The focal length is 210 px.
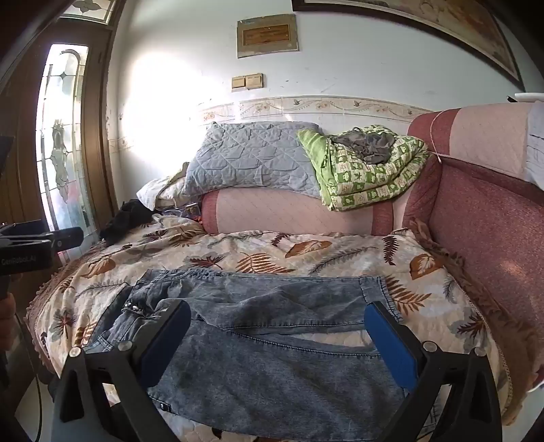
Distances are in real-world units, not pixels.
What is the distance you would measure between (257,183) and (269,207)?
0.338 ft

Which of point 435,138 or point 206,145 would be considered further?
point 206,145

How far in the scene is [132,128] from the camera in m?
1.022

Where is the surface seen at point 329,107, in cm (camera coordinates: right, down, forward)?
(26.1, -64.6, 85.0)

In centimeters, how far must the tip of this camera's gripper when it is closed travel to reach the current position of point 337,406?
22.6

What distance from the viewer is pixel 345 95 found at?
31.86 inches

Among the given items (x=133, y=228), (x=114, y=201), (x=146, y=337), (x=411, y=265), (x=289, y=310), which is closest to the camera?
(x=146, y=337)

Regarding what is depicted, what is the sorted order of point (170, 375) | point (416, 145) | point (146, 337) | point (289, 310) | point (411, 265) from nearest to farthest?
point (146, 337), point (170, 375), point (289, 310), point (411, 265), point (416, 145)

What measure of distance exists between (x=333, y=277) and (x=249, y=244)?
33.3cm

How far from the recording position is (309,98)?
84.8 cm

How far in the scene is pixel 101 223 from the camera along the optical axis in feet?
3.497

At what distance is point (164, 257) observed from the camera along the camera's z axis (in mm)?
643

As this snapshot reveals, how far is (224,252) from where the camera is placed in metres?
0.673

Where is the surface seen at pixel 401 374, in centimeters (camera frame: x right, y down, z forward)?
(5.3, 5.6, 6.2)

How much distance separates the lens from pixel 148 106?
955 mm

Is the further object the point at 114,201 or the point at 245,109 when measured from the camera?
the point at 114,201

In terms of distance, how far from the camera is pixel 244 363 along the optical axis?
0.292m

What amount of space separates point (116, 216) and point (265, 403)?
1019 mm

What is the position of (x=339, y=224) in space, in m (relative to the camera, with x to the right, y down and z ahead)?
(0.240, -0.056, 0.761)

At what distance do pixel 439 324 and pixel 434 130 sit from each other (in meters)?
0.701

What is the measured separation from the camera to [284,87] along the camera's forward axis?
0.843 m

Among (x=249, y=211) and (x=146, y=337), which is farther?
(x=249, y=211)

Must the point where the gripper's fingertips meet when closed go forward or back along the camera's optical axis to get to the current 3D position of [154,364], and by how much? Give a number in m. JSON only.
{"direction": "back", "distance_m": 0.064}

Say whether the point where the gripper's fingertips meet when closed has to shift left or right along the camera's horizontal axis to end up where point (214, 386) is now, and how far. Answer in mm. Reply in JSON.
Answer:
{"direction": "left", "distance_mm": 94}

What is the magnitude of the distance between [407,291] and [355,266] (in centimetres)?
16.4

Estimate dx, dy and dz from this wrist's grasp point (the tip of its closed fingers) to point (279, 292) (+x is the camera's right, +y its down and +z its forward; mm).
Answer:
(7, 72, 287)

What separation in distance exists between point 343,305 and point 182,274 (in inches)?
16.07
